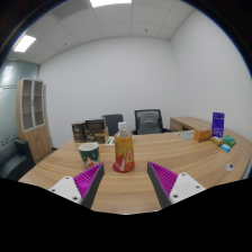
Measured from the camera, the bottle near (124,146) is 33.4 centimeters away.
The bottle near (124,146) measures 6.4 centimeters across.
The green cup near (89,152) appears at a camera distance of 34.9 centimeters.
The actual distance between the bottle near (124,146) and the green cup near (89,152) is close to 13.9 centimeters.
